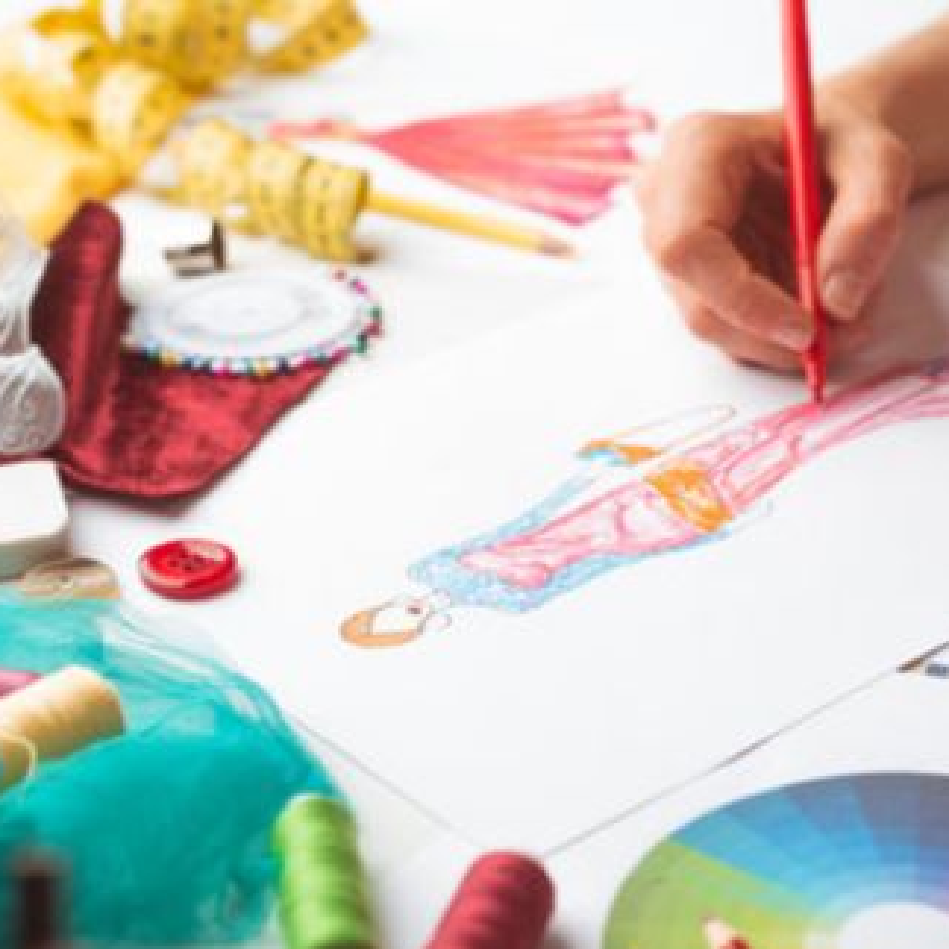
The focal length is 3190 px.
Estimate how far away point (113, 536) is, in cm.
92.9
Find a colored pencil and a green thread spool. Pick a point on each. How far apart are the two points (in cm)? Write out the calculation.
Colored pencil: pixel (465, 224), depth: about 109.2 cm
Green thread spool: pixel (324, 906), depth: about 76.4 cm
Offset in the image plane: about 20.1 cm
Depth offset = 109.2 - 76.4 = 32.8 cm
Total distance = sqrt(offset in the image plane^2 + depth offset^2) = sqrt(20.1^2 + 32.8^2) = 38.5 cm
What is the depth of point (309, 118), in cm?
117.2
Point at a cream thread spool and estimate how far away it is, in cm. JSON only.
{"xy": [39, 721], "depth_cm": 80.2}
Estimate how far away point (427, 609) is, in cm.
89.2
